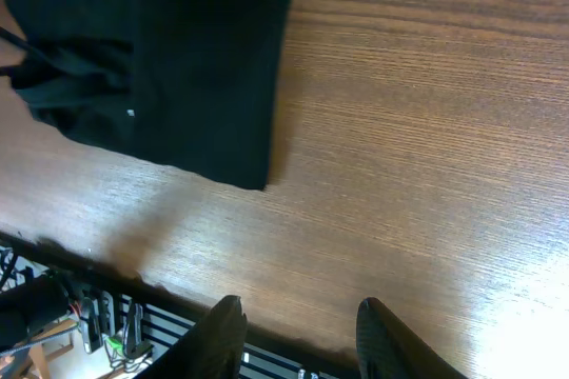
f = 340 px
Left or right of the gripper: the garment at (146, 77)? Left
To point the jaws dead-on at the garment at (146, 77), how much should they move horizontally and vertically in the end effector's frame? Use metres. 0.155 metres to the left, 0.031 metres up
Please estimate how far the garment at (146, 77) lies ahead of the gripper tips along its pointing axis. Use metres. About 0.284 metres
